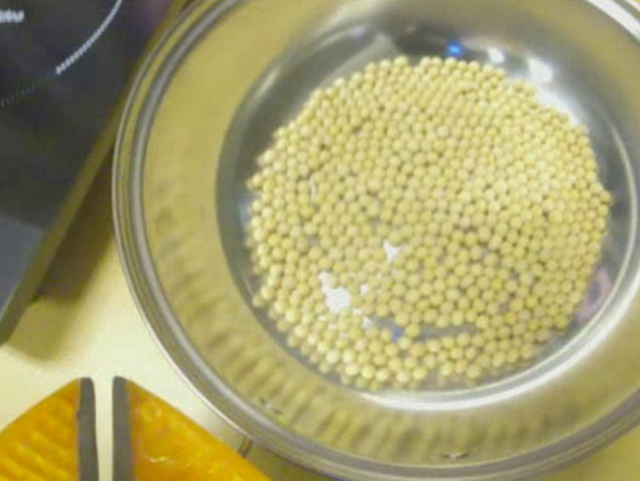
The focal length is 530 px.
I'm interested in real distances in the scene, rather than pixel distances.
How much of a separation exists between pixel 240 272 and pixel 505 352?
134mm

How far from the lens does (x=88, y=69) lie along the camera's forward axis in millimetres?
238

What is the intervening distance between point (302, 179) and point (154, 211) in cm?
8.9

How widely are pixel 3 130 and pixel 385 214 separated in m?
0.20

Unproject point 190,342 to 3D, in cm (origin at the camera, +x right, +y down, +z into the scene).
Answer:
(-4.3, 4.1, 17.5)

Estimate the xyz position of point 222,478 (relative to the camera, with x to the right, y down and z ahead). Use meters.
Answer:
(-0.015, 0.057, 0.098)

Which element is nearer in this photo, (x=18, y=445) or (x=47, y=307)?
(x=18, y=445)

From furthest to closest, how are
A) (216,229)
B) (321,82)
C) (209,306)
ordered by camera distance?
(321,82) → (216,229) → (209,306)

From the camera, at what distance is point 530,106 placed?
0.869 ft

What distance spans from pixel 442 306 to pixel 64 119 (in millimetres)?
213

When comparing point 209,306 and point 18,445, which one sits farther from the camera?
point 209,306

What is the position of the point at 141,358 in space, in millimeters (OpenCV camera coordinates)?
(-84, 68, 238)

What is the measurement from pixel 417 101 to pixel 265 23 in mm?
93

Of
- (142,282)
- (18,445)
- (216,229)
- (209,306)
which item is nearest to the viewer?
(18,445)

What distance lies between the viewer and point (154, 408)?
0.12m

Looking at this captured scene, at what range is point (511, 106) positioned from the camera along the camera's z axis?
0.27 m

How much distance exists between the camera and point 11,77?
0.24 metres

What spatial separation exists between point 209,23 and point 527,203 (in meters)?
0.19

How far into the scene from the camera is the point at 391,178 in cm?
26.0

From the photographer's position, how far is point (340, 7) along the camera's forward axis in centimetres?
25.0

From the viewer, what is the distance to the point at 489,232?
24.7 centimetres

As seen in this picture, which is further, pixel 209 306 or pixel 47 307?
pixel 47 307

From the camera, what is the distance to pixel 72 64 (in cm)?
24.0
